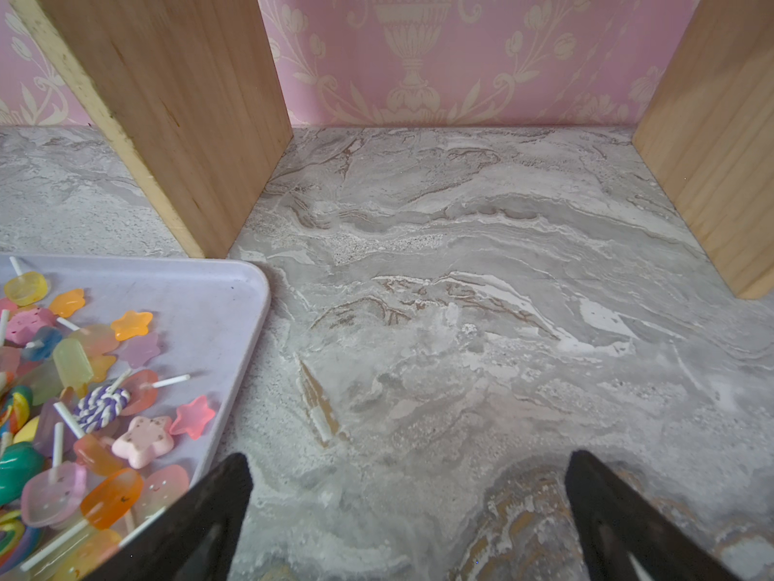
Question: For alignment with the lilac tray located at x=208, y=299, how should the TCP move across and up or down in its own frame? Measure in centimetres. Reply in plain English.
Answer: The alignment correction needed for the lilac tray located at x=208, y=299 in the tool frame is 13.9 centimetres left and 2.2 centimetres down.

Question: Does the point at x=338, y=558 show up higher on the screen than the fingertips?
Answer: No.

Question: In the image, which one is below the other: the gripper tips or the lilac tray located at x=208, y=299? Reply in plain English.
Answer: The gripper tips appear below the lilac tray located at x=208, y=299 in the image.

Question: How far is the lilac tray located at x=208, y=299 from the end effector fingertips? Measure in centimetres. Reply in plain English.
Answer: Right now, the lilac tray located at x=208, y=299 is 19.6 centimetres from the gripper tips.

